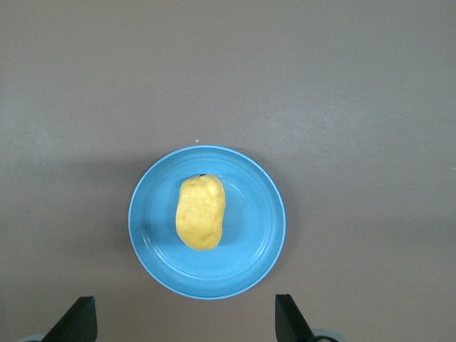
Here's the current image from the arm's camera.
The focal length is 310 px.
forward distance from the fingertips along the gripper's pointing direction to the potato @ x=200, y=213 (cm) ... 18.6
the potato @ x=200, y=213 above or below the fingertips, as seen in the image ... above
